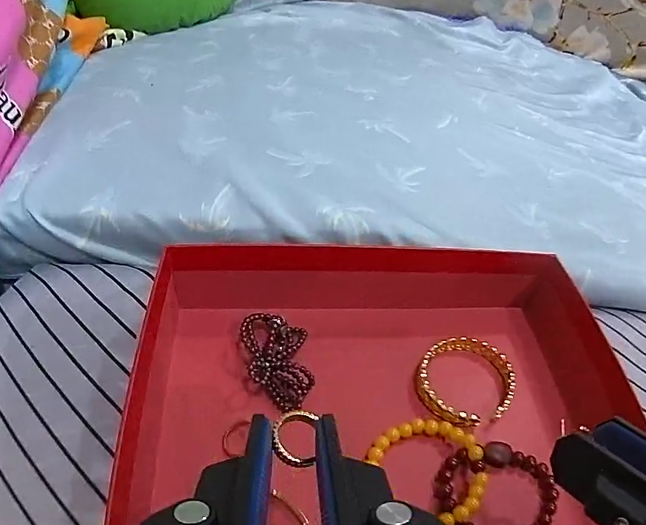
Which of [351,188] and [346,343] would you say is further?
[351,188]

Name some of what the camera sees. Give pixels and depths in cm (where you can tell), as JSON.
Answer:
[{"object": "small hoop earring", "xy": [292, 437]}, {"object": "pale blue pillow", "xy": [364, 128], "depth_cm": 39.6}, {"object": "dark bead strand", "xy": [273, 358]}, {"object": "gold cuff", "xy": [466, 380], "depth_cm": 23.8}, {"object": "red tray", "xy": [140, 390], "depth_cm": 17.3}]

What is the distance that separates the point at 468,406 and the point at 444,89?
428 mm

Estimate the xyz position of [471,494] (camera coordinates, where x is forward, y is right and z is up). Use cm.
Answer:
(17.8, 7.0, -10.4)

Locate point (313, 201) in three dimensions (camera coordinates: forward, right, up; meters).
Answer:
(0.294, -0.006, 0.040)

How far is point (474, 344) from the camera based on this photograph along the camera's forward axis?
25.3cm

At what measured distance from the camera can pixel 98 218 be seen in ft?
0.906

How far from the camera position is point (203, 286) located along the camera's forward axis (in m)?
0.248

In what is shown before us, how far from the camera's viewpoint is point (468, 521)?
17.3cm

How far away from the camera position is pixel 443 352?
253 millimetres

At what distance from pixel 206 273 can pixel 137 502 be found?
0.129 meters

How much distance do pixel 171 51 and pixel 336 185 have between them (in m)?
0.415

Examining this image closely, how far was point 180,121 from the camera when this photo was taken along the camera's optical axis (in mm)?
374

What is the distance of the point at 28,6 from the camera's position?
315mm

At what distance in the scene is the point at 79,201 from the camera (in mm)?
280

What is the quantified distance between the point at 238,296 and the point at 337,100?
0.893 feet

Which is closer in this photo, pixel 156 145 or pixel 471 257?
pixel 471 257

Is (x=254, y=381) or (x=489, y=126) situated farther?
(x=489, y=126)
